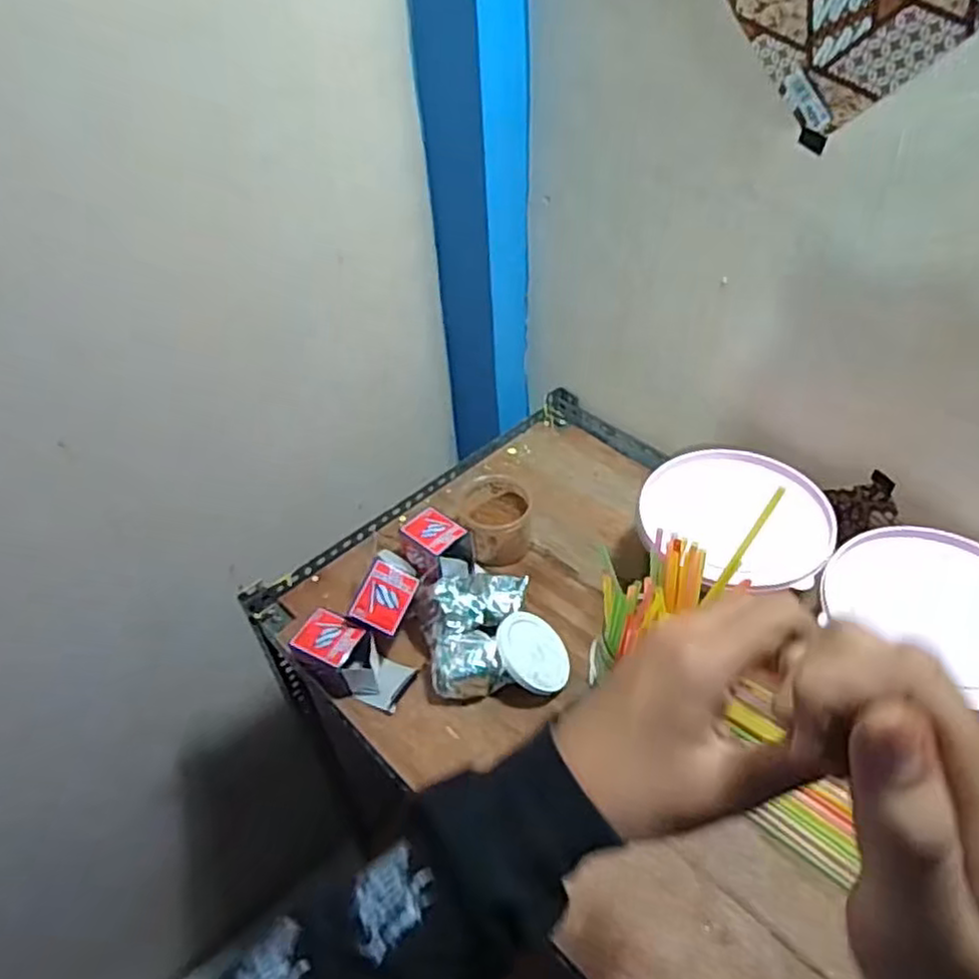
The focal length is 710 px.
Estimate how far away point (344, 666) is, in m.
0.69
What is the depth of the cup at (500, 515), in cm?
85.0
